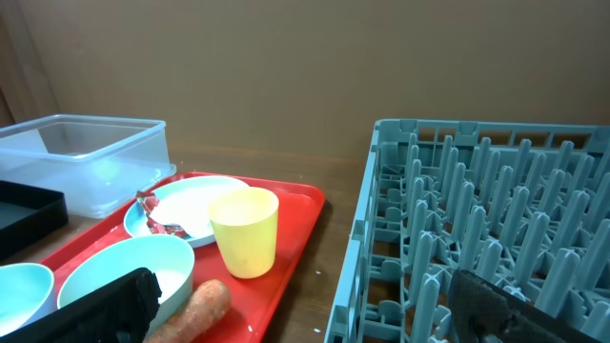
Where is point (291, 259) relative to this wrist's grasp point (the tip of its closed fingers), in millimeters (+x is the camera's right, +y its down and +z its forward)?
(-13, 72, 278)

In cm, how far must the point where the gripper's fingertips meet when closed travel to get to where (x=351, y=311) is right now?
11.9

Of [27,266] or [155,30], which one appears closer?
[27,266]

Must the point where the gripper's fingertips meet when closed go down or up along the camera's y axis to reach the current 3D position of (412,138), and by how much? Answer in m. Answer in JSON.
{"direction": "up", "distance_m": 0.090}

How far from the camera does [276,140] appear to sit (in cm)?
67.7

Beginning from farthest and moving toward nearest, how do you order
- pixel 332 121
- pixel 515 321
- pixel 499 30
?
1. pixel 332 121
2. pixel 499 30
3. pixel 515 321

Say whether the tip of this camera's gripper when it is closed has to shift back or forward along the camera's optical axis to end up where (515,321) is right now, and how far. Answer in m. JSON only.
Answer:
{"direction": "back", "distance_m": 0.028}

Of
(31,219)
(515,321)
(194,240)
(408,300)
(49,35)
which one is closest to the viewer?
(515,321)

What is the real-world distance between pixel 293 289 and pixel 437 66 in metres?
0.424

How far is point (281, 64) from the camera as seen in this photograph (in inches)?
23.61

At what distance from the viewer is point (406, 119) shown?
53.1cm

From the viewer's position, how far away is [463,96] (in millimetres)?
520

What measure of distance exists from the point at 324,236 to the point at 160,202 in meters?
0.263

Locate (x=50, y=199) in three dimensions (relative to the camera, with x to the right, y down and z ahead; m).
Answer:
(-0.389, 0.045, 0.474)

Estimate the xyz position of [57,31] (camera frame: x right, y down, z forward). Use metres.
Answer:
(-0.596, -0.339, 0.747)

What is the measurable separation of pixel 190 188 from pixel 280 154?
219 millimetres

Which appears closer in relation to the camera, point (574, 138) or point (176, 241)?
point (176, 241)

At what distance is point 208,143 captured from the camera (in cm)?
74.4

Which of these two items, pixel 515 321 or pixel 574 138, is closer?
pixel 515 321

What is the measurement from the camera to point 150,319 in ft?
0.299

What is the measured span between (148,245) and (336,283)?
0.214 meters

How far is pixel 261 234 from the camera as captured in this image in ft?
1.037

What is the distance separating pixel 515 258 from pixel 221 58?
0.599 metres

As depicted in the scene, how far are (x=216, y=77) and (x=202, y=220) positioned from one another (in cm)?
34.4

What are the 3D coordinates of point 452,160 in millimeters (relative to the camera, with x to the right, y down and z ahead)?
(213, -15, 437)

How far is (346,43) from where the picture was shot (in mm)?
545

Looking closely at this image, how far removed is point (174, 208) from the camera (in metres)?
0.488
